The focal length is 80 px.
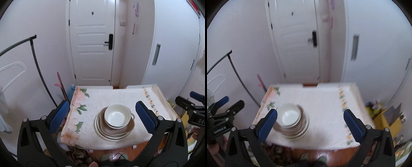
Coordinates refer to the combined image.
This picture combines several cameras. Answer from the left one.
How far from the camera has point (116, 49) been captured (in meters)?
1.256

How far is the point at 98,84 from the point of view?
1.627m

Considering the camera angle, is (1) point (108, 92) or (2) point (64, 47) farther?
(2) point (64, 47)

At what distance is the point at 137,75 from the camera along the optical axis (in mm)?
770

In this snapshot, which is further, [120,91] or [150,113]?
[120,91]

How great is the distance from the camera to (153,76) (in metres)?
0.625

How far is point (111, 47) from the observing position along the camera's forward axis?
122.8cm

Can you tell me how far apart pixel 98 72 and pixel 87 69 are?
206mm

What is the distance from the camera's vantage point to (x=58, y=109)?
85 millimetres

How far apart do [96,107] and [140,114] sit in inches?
15.02

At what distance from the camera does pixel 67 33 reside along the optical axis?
1071mm

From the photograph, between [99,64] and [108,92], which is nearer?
[108,92]

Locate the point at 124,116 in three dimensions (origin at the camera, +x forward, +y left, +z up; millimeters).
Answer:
(336, -106, -165)

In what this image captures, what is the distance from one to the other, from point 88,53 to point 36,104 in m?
1.105

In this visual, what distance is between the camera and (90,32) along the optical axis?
3.579 ft

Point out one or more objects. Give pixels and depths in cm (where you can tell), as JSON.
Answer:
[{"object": "brown plate", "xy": [115, 130], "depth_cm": 30.0}, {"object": "pink stick", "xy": [60, 82]}, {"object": "white door", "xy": [92, 45], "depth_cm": 121.0}, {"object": "floral-cloth table", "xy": [115, 97], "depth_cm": 51.9}, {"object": "white bowl", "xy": [116, 117], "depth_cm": 34.4}, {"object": "black curved rod", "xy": [37, 67]}]

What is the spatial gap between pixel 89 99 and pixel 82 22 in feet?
4.014

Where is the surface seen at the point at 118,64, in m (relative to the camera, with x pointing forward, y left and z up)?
(1.402, -0.312, 0.318)
